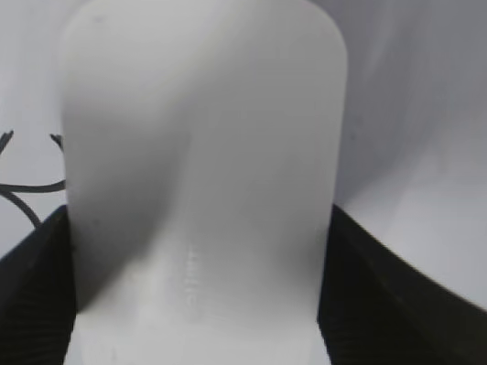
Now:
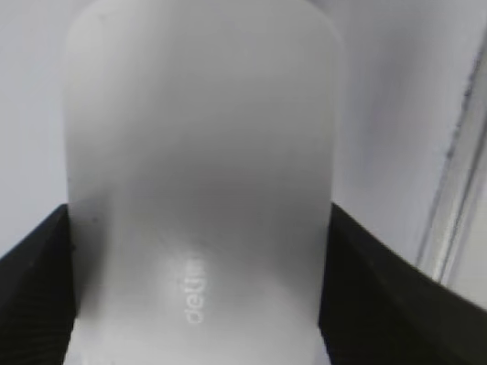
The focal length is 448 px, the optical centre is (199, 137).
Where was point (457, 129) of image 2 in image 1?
out of view
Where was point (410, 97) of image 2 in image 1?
out of view
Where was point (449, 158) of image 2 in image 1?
out of view
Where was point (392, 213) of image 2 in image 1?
out of view
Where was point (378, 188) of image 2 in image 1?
out of view
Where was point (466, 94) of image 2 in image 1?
out of view
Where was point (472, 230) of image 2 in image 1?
out of view
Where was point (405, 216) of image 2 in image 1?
out of view
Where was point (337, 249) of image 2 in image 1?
on the gripper
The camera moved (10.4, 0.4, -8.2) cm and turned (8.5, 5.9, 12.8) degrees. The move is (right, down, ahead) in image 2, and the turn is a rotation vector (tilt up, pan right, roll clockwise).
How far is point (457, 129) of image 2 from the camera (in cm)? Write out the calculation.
In image 1: out of view, so can't triangulate
Depth ≈ 21.1 cm
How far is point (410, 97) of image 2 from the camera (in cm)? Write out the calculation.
In image 1: out of view, so can't triangulate
Depth ≈ 20.8 cm
